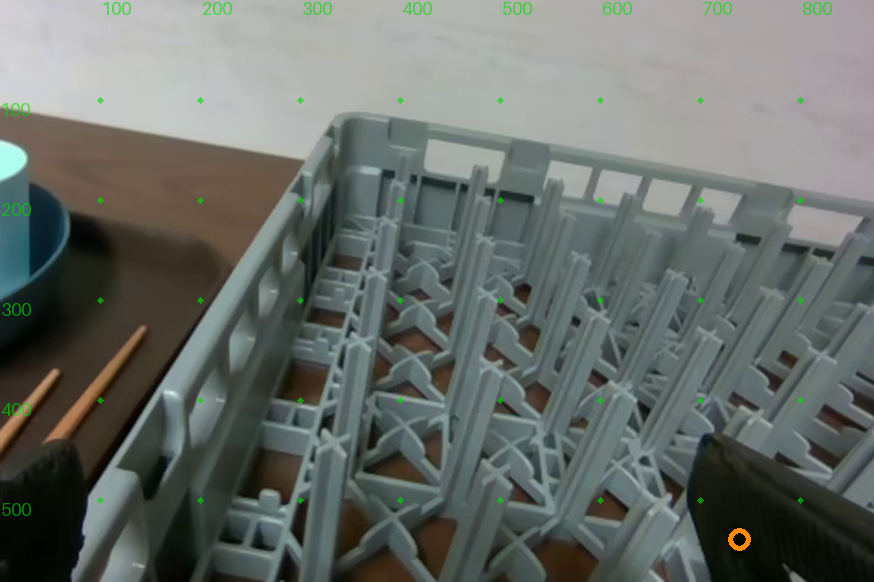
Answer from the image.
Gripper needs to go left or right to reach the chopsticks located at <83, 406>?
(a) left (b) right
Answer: a
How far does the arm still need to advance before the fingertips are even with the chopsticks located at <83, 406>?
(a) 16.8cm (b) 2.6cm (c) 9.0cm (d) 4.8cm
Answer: a
